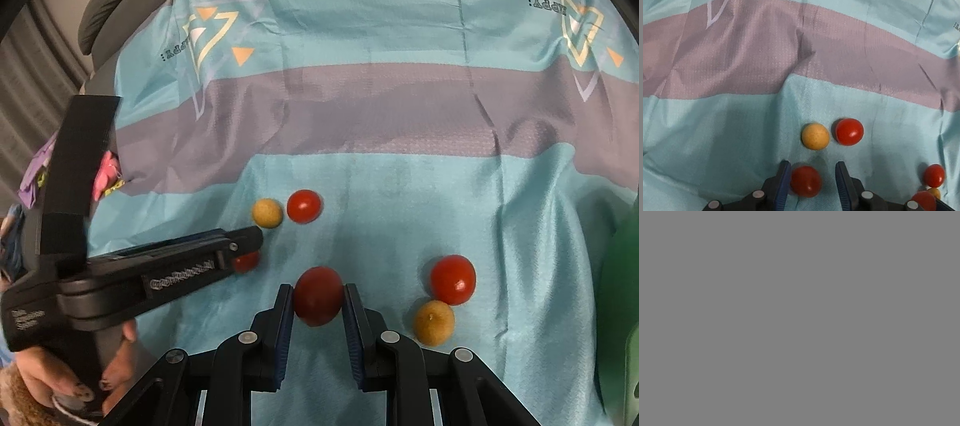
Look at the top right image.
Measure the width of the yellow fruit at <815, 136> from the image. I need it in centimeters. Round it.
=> I'd put it at 3 centimeters.
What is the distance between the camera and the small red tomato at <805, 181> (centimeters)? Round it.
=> Estimated at 12 centimeters.
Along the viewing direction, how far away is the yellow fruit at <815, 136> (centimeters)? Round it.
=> The depth is 14 centimeters.
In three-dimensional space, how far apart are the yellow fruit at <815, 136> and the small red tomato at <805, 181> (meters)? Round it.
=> About 0.04 meters apart.
